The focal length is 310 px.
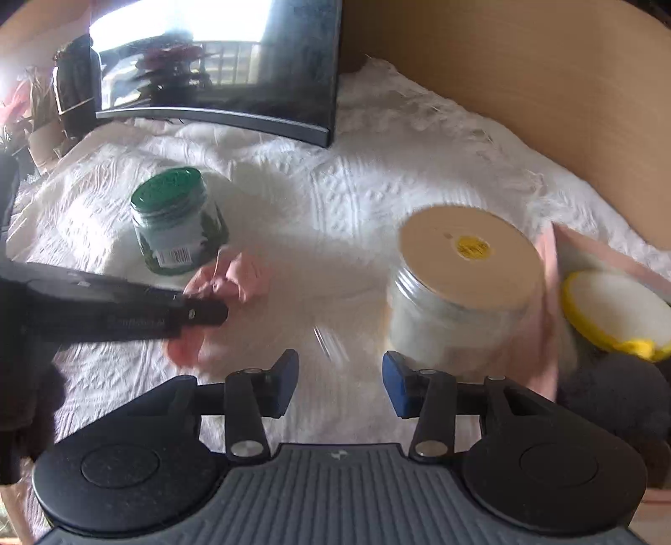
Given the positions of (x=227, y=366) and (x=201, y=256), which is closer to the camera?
(x=227, y=366)

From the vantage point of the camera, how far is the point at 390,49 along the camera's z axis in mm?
271

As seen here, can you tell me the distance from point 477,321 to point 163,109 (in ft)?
1.561

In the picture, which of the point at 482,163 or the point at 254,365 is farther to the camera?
the point at 482,163

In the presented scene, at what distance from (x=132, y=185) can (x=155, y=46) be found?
0.241m

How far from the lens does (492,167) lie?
252 millimetres

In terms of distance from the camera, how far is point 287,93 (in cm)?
23.4

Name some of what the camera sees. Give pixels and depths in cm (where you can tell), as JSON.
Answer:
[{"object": "pink tray", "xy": [608, 256], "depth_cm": 19.3}, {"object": "tan-lidded jar", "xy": [465, 277], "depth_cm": 12.7}, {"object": "yellow-rimmed disc", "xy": [617, 310]}, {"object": "brown wall", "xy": [544, 83], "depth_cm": 20.8}]

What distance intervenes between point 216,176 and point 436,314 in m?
0.267

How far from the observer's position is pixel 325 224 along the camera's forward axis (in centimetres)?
29.5

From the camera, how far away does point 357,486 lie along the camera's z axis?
1.86 inches

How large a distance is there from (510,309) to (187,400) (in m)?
0.124

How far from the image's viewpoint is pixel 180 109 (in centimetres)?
33.0

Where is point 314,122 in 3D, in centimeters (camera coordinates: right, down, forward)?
(-2.2, -13.4, 23.6)

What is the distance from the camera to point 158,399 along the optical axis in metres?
0.069

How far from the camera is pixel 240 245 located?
28.0 cm

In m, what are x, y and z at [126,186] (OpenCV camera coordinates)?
(-0.249, -0.113, 0.288)

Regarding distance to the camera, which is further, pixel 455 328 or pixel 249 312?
pixel 249 312
